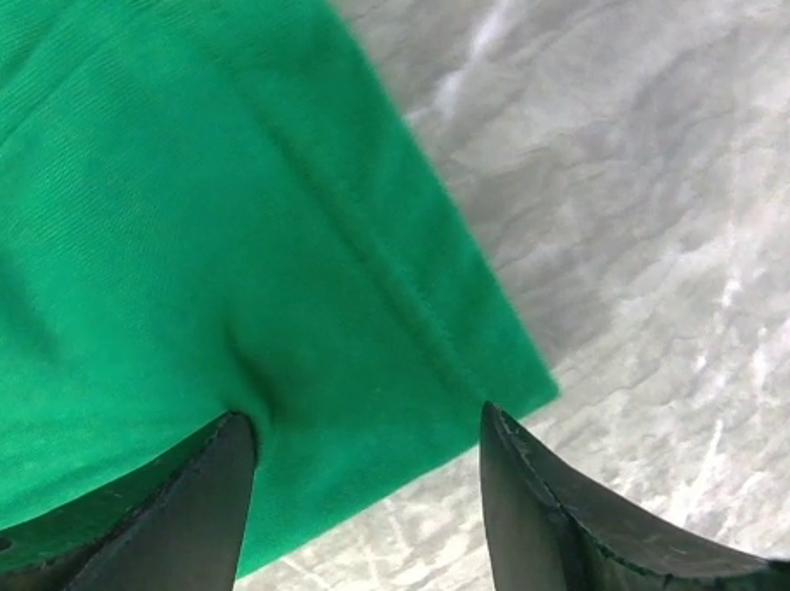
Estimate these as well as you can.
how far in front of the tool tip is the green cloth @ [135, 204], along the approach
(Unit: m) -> Ignoring sideways offset, the green cloth @ [135, 204] is ahead of the fingertips along the gripper's axis by 0.018 metres.
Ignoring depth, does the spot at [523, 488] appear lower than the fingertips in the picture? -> Yes.
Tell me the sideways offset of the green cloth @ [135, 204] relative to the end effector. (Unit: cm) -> Taken left-right from the claw, the green cloth @ [135, 204] is located 4.2 centimetres left.
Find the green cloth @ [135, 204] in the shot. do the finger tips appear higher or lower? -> In the shot, the finger tips appear lower than the green cloth @ [135, 204].
